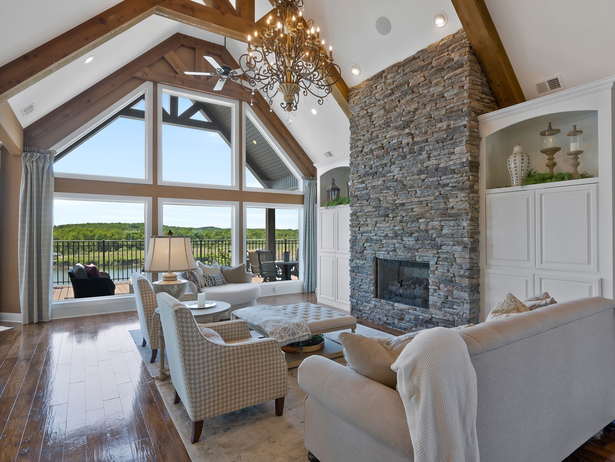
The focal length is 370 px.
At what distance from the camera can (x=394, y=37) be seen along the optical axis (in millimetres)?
4726

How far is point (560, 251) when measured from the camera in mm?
3564

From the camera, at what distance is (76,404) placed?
289cm

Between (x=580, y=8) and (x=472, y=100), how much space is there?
1.17 meters

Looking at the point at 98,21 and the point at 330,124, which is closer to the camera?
the point at 98,21

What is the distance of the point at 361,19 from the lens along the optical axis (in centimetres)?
480

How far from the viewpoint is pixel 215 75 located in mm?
4959

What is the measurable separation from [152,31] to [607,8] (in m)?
5.68

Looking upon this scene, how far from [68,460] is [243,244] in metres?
5.29

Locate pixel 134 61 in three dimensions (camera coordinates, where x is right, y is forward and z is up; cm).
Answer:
(-290, 622, 283)

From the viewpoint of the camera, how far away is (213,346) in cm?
234

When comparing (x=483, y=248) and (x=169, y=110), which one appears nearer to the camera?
(x=483, y=248)

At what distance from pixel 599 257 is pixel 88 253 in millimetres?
6942

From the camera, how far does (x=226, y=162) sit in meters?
7.33

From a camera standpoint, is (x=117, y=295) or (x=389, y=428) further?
(x=117, y=295)

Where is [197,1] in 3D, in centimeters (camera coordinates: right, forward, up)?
(-158, 533, 329)

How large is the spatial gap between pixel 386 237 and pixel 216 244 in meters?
3.53

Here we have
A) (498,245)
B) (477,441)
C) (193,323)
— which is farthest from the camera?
(498,245)

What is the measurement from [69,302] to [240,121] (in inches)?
172

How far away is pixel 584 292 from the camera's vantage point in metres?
3.40

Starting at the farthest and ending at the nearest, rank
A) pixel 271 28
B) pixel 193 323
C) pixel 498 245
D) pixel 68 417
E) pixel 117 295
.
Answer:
1. pixel 117 295
2. pixel 498 245
3. pixel 271 28
4. pixel 68 417
5. pixel 193 323

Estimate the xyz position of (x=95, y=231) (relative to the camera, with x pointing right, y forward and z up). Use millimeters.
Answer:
(-3562, 6240, -11)

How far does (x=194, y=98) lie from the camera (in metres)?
7.04
